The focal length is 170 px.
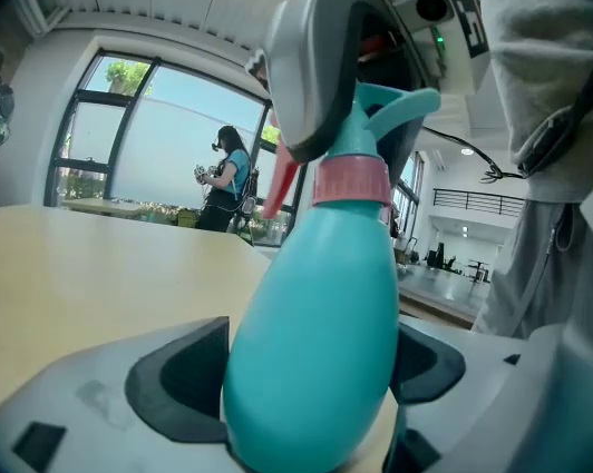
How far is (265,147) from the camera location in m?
2.316

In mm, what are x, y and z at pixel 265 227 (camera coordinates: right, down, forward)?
(-503, -146, 2738)

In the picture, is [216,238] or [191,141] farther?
[191,141]

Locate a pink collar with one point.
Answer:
(349, 180)

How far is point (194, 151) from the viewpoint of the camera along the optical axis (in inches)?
71.88

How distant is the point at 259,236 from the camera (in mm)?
2739

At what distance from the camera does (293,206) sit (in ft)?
9.230

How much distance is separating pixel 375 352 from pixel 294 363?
1.38 inches

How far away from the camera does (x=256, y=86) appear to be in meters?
1.817

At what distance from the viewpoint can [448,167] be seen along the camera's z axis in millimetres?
5753

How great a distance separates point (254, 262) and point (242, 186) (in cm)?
113.2

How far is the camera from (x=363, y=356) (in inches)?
2.35

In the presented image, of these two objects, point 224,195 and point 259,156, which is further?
point 259,156

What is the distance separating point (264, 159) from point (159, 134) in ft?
4.729

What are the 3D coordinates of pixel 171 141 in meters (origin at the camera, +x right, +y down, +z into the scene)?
(-1.532, -1.152, 1.632)

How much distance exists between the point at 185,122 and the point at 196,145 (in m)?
0.330

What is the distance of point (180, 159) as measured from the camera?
1751mm

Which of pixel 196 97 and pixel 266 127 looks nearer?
pixel 196 97

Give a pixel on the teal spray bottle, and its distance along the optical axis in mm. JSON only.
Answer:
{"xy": [316, 352], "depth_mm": 60}
